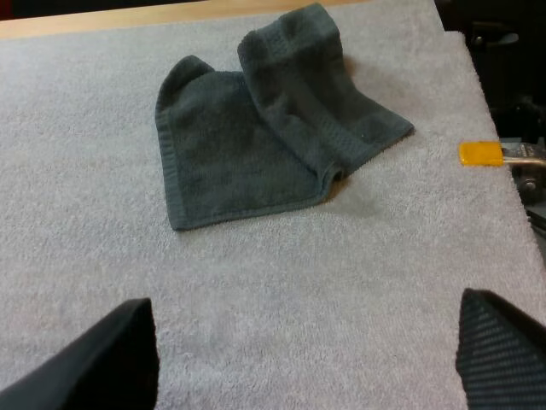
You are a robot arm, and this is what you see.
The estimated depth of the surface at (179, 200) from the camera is 17.7 in.
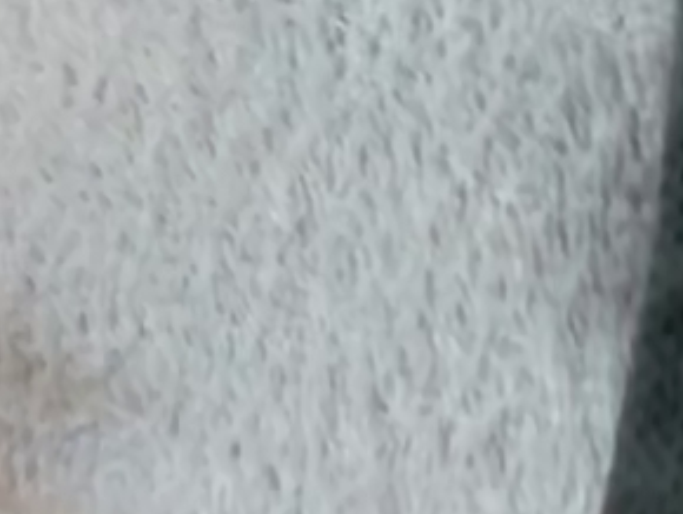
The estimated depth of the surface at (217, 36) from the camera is 8.0 in.
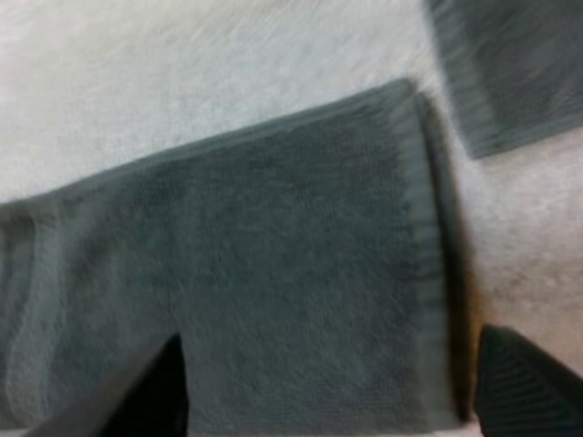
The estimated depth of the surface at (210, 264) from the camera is 10.9 in.
